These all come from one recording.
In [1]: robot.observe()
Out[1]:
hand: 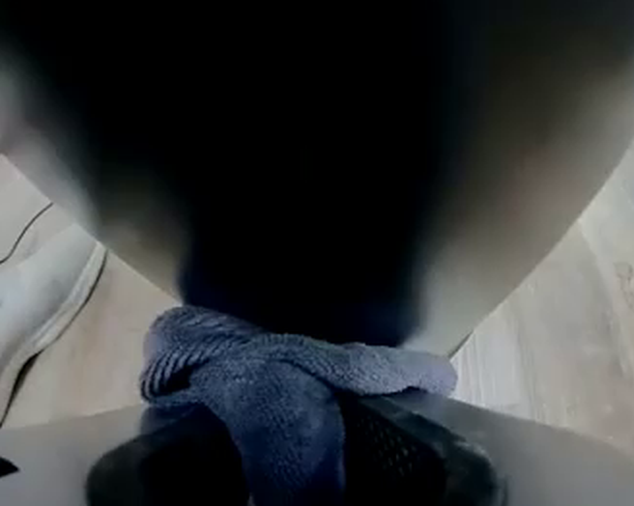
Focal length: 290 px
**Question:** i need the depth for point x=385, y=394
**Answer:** Roughly 9 centimetres.

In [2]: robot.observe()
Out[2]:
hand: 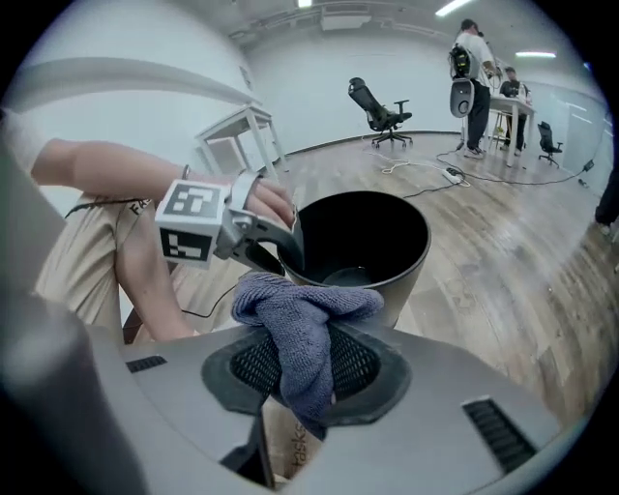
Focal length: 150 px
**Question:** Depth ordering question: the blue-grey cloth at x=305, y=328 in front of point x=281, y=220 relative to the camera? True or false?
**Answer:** true

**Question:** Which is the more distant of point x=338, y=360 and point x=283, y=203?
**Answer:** Point x=283, y=203, it's more distant.

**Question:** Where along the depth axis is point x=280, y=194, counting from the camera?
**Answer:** Its depth is about 20 centimetres.

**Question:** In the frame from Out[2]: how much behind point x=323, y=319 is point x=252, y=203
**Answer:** Around 8 centimetres deeper.

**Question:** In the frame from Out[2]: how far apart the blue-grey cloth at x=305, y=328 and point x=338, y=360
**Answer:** About 3 centimetres.

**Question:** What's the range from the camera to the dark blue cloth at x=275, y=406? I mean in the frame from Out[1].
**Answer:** Around 7 centimetres.

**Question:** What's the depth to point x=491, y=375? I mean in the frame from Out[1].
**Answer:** It's 18 centimetres away.

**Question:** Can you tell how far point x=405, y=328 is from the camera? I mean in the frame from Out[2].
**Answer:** About 27 centimetres from the camera.

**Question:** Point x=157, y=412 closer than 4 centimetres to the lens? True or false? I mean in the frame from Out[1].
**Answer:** false

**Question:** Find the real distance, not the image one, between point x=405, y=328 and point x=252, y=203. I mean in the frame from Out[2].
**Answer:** Roughly 39 centimetres.

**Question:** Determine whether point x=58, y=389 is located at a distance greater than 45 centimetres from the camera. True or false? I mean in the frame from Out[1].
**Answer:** false

